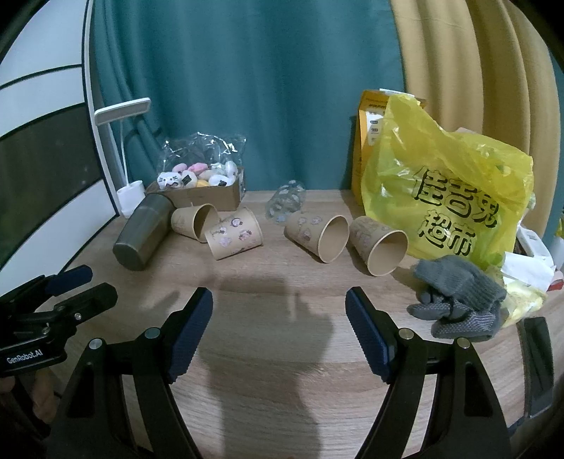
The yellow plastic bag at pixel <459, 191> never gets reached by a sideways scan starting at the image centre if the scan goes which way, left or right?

left

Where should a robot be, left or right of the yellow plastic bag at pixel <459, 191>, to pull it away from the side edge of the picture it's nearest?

left

